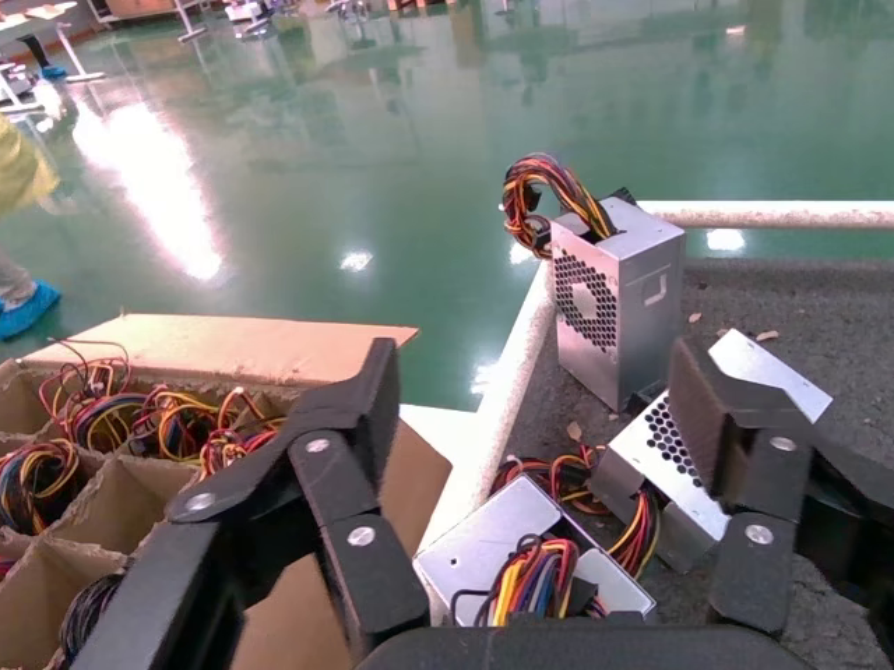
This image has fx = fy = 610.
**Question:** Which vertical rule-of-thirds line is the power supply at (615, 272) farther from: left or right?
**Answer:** Left.

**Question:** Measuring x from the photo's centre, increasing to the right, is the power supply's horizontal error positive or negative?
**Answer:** Positive.

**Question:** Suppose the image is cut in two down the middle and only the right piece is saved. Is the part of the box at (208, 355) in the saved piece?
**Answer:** No.

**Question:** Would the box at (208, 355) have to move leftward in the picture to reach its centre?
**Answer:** No.

